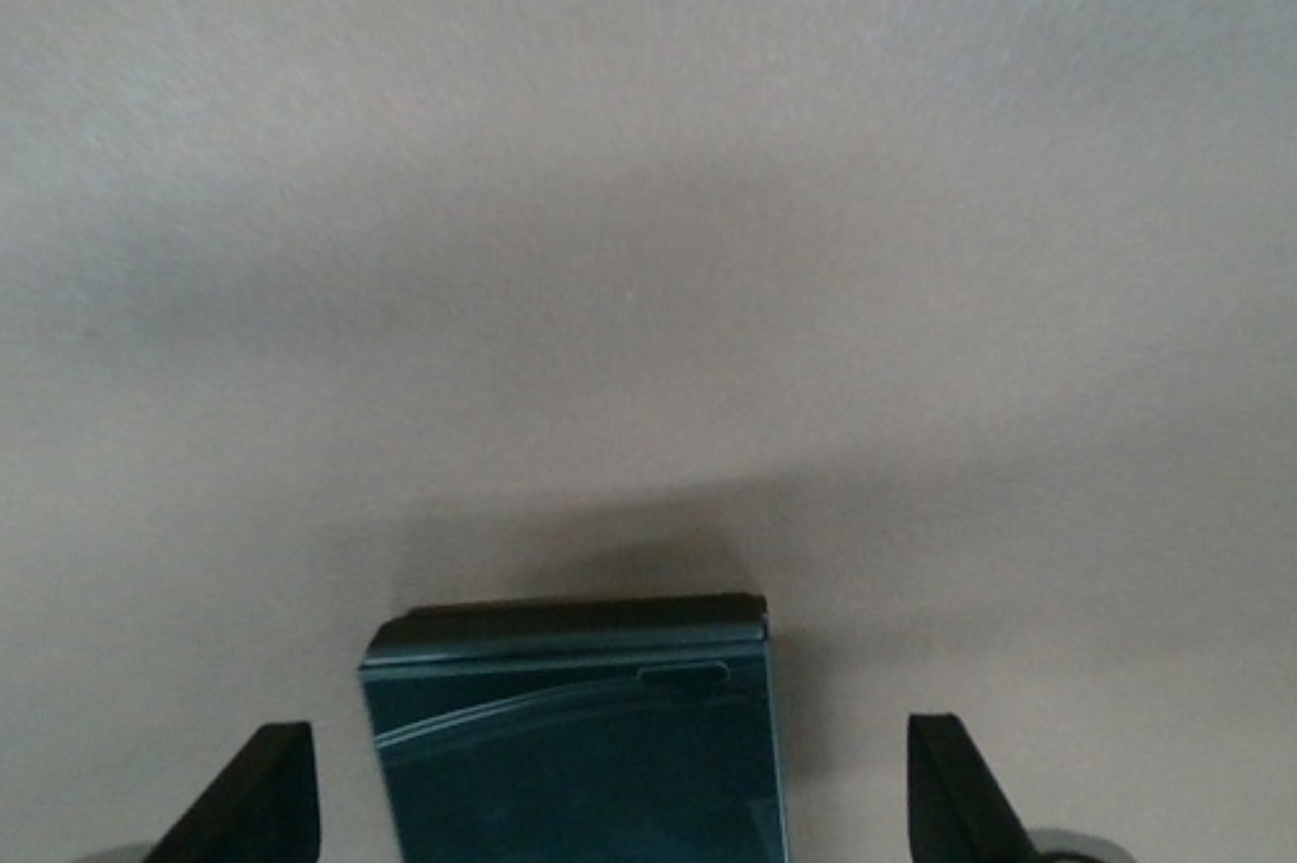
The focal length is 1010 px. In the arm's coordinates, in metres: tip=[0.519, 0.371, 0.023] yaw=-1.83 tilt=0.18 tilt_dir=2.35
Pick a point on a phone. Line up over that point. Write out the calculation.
Phone: pixel (583, 796)
Going straight down, the gripper lands at: (616, 720)
Gap right in the image ≈ -0.006 m
Gap up in the image ≈ -0.016 m
Image right, in the arm's axes = (cos(yaw), sin(yaw)) = (cos(-1.83), sin(-1.83)) = (-0.256, -0.967)
Image up, in the arm's axes = (-sin(yaw), cos(yaw)) = (0.967, -0.256)
Move = gap right * image right + gap up * image up = -0.006 * (-0.256, -0.967) + (-0.016) * (0.967, -0.256) = (-0.014, 0.010) m
New position = tip + move = (0.519, 0.371) + (-0.014, 0.010) = (0.505, 0.381) m
Distance to move = sqrt((-0.014)^2 + 0.010^2) = 0.017 m
Already lined up (within 0.02 m)? 0.017 < 0.02, so yes
